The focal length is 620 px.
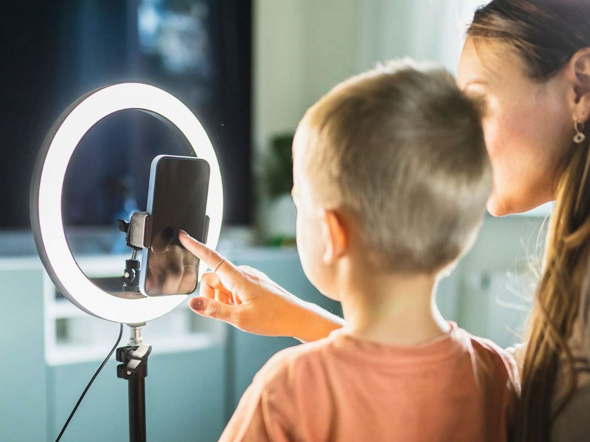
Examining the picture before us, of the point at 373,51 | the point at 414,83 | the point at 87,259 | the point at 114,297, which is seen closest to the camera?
the point at 414,83

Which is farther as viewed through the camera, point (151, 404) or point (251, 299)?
point (151, 404)

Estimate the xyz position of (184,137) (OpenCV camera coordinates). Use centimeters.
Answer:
(-14, -11, 81)

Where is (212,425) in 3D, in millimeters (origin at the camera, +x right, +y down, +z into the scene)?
(-301, 752, 2313)

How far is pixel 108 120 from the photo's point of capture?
7.94 ft

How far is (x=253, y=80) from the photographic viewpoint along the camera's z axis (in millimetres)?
2839

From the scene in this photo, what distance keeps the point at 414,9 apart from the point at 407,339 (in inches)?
87.8

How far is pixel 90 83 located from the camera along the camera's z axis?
236 cm

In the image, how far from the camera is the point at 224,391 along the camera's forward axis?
2.35 m

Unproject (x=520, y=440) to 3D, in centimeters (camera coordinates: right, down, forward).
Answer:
(24, 24, 66)

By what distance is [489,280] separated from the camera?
2381mm

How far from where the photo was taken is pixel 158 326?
2.24 m

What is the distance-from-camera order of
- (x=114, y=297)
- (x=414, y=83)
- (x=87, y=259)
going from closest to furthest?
(x=414, y=83), (x=114, y=297), (x=87, y=259)

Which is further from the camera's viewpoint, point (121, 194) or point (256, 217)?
point (256, 217)

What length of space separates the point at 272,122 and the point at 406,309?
241 cm

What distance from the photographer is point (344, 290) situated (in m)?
0.63

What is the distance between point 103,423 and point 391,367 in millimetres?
1745

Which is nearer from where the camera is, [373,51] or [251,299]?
[251,299]

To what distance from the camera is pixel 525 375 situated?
0.67m

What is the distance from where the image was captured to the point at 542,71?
0.73 meters

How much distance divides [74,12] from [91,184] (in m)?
0.63

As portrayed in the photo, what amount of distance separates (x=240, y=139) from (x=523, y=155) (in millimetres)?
2106

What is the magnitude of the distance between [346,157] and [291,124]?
2475mm
